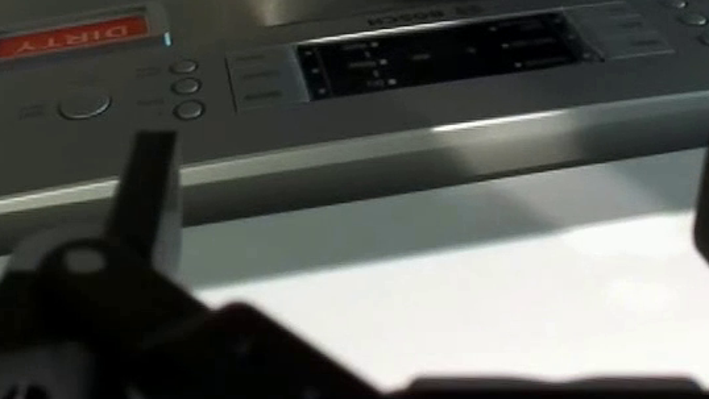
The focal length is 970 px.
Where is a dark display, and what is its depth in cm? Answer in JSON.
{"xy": [401, 59], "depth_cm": 39.9}
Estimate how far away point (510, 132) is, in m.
0.358
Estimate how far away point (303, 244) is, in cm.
33.0
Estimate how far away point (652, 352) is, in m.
0.348
